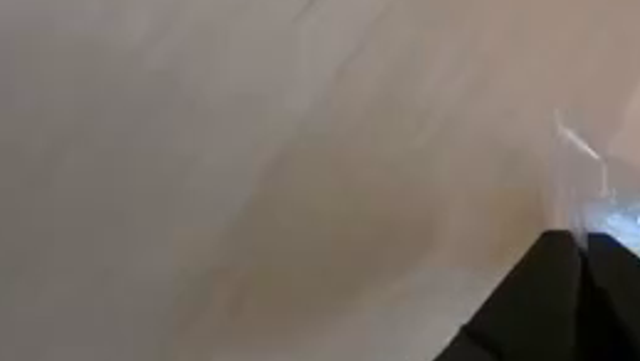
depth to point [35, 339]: 8.7 cm.
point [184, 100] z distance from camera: 9.0 cm.
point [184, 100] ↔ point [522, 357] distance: 4.5 cm.
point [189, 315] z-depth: 9.4 cm.
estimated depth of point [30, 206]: 8.5 cm.
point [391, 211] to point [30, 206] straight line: 4.2 cm.
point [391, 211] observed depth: 10.6 cm.
